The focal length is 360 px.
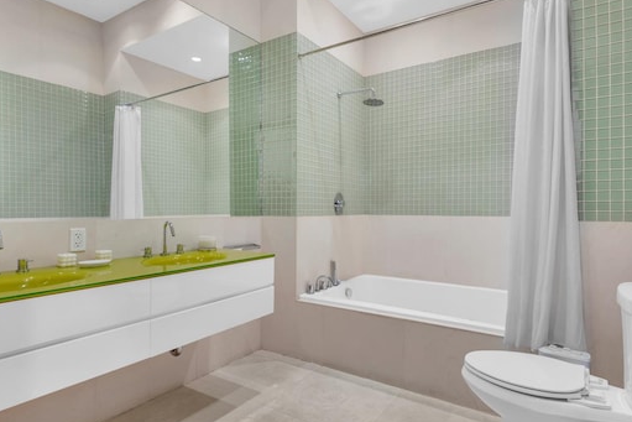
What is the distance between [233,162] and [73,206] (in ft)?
3.51

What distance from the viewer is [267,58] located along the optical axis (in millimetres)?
2703

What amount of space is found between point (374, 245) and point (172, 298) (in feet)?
6.69

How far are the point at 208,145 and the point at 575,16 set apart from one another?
2131mm

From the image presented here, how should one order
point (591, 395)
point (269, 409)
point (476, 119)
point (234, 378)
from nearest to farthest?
point (591, 395) → point (269, 409) → point (234, 378) → point (476, 119)

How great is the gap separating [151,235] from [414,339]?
160cm

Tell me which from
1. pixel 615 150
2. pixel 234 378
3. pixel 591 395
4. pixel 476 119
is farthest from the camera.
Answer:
pixel 476 119

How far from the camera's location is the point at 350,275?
3.14 metres

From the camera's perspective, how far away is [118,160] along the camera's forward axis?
191 cm

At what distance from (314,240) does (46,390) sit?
176cm

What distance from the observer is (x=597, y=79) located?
1592mm

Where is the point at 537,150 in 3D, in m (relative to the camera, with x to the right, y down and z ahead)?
(1.09, -0.30, 1.72)

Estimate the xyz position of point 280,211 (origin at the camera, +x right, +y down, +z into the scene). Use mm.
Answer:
(-255, -1, 2625)

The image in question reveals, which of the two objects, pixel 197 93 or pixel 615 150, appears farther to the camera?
pixel 197 93

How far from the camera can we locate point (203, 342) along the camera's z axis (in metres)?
2.32

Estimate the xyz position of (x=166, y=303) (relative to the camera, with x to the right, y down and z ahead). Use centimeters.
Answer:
(-62, 39, 155)

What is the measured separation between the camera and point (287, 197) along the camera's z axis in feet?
8.51

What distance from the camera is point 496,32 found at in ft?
8.69

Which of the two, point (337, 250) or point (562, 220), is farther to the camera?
point (337, 250)

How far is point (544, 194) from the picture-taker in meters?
1.67

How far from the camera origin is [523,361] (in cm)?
136

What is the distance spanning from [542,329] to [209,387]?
6.01ft

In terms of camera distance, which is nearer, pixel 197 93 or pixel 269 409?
pixel 269 409
